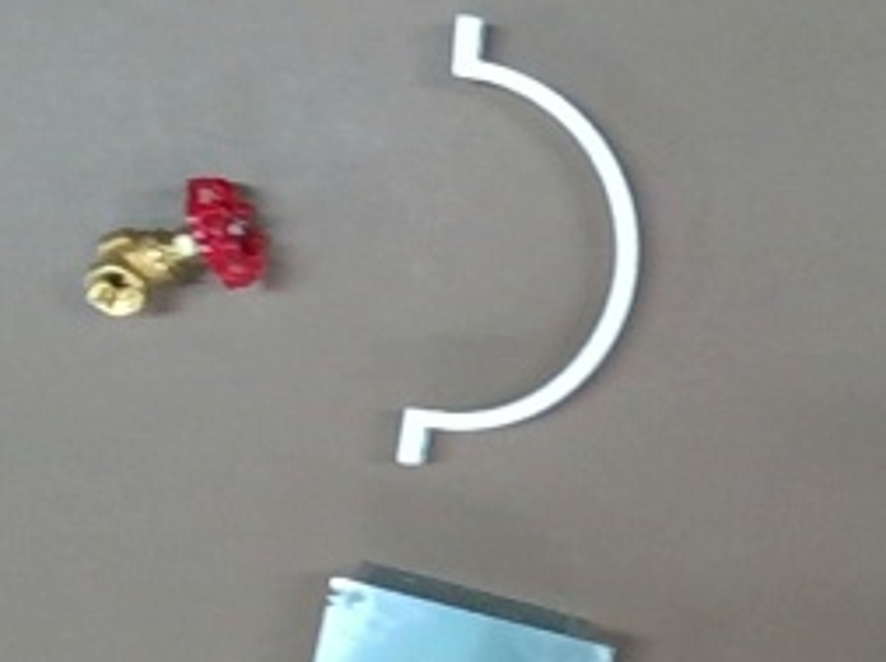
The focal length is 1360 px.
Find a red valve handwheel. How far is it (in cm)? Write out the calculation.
Pixel: (222, 218)
Edges: (208, 181), (248, 286)
Size in the image = sqrt((248 - 208)^2 + (286 - 181)^2) = 112 px
Real size: about 4.7 cm
Depth = focal length * real size / size in the image = 1360 * 4.7 / 112 = 57.1 cm
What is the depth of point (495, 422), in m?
0.61
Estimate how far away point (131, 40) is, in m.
0.61
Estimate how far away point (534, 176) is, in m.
0.61
